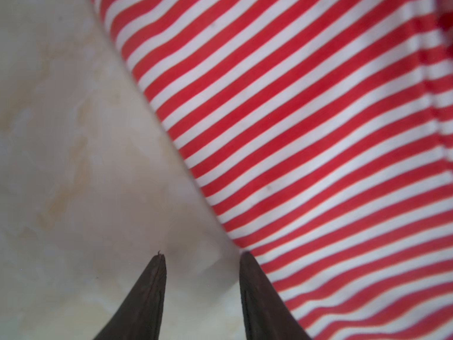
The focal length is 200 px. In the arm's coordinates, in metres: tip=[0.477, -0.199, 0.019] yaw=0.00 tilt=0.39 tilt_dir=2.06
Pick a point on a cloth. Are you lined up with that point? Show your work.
Cloth: pixel (310, 90)
Where the gripper would land: (200, 260)
Gap right in the image ≈ 0.045 m
Gap up in the image ≈ 0.076 m
Image right, in the arm's axes = (cos(yaw), sin(yaw)) = (cos(0.00), sin(0.00)) = (1.000, 0.000)
Image up, in the arm's axes = (-sin(yaw), cos(yaw)) = (0.000, 1.000)
Move = gap right × image right + gap up × image up = 0.045 × (1.000, 0.000) + 0.076 × (0.000, 1.000) = (0.045, 0.076) m
Target = tip + move = (0.477, -0.199) + (0.045, 0.076) = (0.522, -0.123) m
Length of the move = √(0.045² + 0.076²) = 0.088 m
Lined up (within 0.02 m)? 0.088 ≥ 0.02, so no
